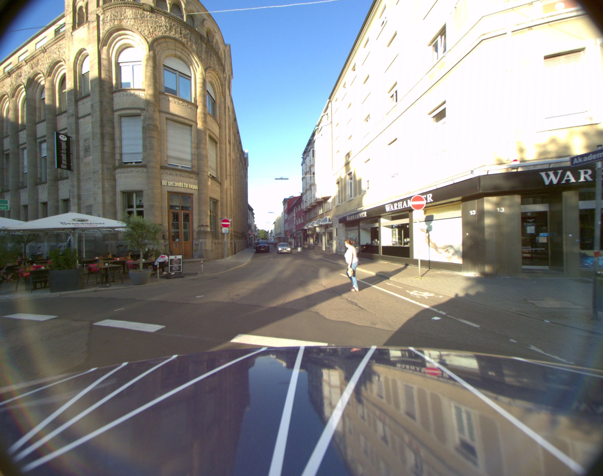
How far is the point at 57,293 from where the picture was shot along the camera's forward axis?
7566 millimetres

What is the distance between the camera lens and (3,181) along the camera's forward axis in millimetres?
21392

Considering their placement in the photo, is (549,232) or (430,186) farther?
(430,186)

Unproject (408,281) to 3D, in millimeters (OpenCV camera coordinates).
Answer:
(4358, 1677, 8716)

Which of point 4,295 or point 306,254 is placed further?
point 306,254

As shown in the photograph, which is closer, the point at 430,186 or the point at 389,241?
the point at 430,186

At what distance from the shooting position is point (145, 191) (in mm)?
15074

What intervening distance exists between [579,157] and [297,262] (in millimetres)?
13914

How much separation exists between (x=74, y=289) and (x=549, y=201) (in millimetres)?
17287

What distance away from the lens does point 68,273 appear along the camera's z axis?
25.7 ft

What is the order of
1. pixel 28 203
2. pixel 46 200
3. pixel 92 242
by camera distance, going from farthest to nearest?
pixel 28 203 → pixel 46 200 → pixel 92 242

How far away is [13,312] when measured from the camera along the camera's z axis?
599 cm

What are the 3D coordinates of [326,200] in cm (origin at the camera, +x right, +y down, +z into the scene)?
(306, -503, 2694)

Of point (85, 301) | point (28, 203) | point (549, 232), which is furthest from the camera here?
point (28, 203)

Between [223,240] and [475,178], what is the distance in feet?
61.2

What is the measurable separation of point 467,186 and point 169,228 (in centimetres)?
1782

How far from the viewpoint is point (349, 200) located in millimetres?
19510

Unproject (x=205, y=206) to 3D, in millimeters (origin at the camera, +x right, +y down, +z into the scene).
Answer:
(-7816, -2690, 16997)

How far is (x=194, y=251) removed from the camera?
52.1 ft

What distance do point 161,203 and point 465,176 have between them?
18070mm

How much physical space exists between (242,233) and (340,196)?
21.7 m

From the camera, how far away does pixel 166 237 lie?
15.5 meters

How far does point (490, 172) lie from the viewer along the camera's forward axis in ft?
22.6
